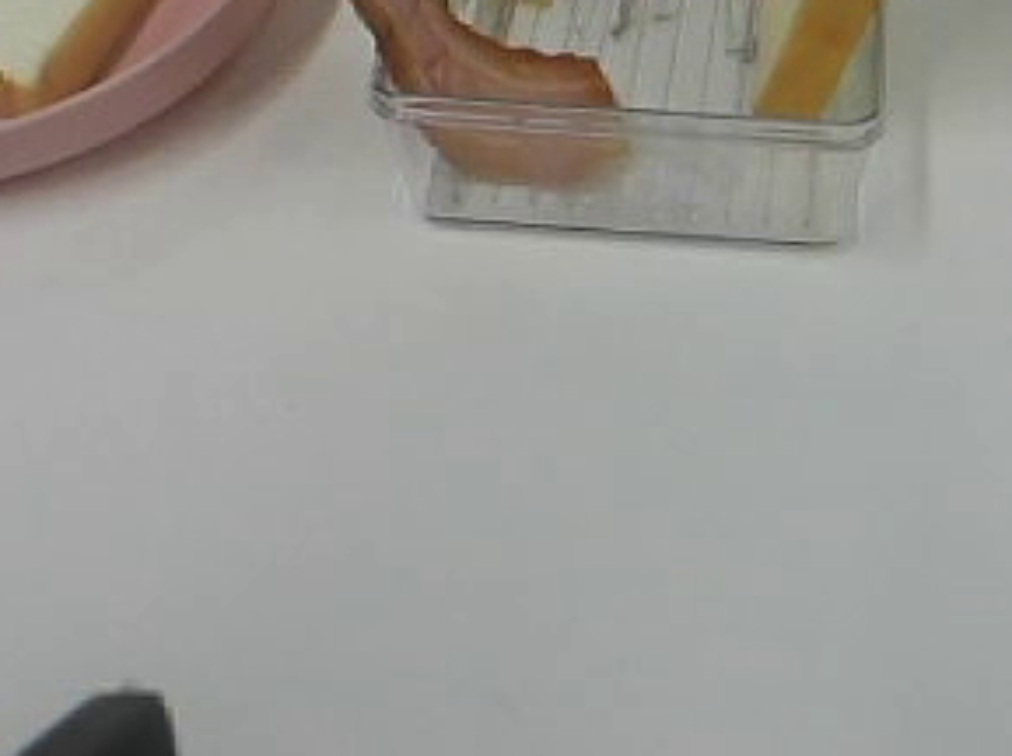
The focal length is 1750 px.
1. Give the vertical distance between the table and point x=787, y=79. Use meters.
0.027
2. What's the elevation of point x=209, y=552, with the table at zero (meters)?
0.000
